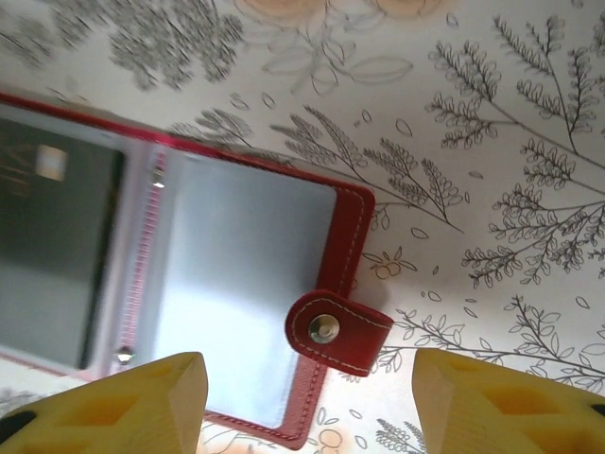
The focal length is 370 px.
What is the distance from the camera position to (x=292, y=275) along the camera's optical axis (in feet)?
0.443

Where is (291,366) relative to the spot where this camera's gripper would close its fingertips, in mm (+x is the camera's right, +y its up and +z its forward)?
(-6, -18, 48)

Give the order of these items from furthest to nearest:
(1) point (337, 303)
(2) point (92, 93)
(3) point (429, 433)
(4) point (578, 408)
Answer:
(2) point (92, 93), (1) point (337, 303), (3) point (429, 433), (4) point (578, 408)

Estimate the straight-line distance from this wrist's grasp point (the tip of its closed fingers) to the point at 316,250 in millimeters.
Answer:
48

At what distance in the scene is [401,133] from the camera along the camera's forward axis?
0.413ft

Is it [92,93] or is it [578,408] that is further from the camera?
[92,93]

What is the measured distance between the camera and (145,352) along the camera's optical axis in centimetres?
14.8

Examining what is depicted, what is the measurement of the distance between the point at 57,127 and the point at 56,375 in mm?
102

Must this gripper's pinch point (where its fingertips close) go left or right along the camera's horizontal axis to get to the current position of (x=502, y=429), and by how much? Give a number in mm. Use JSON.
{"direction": "right", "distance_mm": 30}

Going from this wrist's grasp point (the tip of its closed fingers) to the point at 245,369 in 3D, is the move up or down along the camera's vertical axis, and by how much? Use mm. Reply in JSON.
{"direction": "down", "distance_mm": 20}

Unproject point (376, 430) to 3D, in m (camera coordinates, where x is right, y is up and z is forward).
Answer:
(0.028, -0.079, 0.142)

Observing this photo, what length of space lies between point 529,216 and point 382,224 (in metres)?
0.050

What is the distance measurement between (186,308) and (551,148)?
5.54 inches

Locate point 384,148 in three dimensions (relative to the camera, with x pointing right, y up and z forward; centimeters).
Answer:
(2.7, 2.7, 12.7)

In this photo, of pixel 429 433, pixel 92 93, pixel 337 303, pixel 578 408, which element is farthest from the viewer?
pixel 92 93

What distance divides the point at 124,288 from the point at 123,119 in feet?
0.208

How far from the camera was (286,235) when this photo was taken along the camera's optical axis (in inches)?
5.27

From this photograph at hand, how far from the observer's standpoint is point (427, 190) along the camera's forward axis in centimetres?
12.8

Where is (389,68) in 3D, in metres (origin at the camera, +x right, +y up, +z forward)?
(0.028, 0.053, 0.123)

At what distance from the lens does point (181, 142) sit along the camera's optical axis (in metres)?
0.134

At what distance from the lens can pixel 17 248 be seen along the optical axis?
0.450 feet

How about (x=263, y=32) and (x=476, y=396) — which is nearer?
(x=476, y=396)

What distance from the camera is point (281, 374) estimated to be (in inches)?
5.60

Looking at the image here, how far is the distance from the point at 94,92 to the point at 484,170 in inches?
5.64

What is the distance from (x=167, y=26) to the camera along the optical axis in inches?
5.10

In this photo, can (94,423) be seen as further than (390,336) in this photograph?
No

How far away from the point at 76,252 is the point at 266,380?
0.086m
